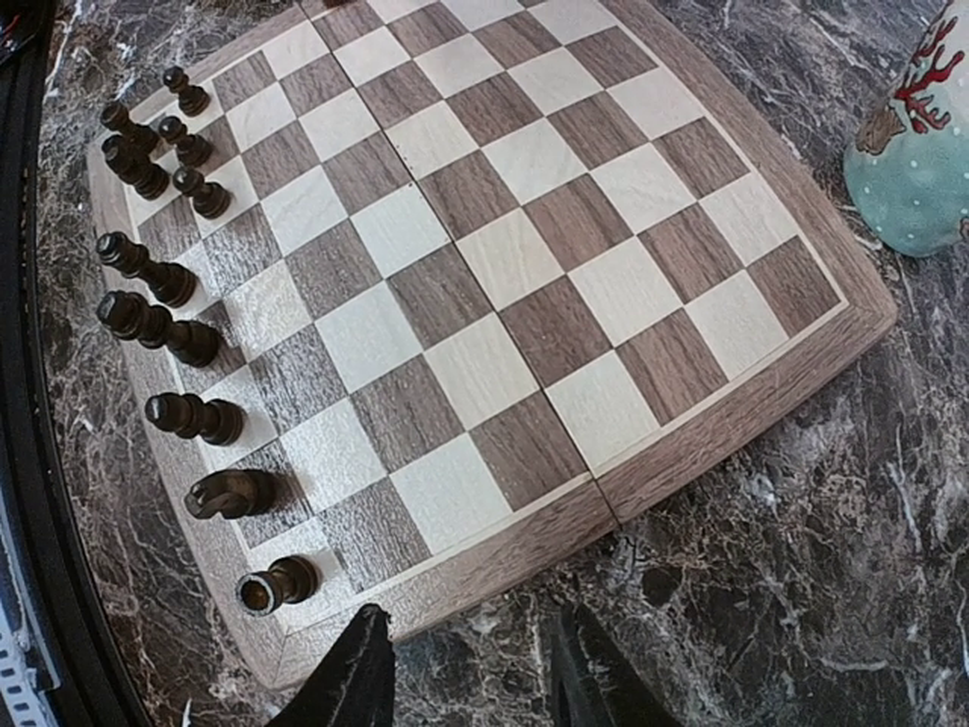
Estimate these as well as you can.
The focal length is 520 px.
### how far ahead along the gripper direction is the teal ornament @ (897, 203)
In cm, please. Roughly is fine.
12 centimetres forward.

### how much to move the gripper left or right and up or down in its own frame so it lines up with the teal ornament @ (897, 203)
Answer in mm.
Move 191 millimetres to the right and 79 millimetres up.

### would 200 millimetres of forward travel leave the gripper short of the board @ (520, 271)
No

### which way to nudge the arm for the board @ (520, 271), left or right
Hmm, right.

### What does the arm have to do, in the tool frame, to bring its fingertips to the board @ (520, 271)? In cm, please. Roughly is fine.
In the end effector's own frame, reaching the board @ (520, 271) takes a move of 2 centimetres to the right, 4 centimetres up and 11 centimetres forward.

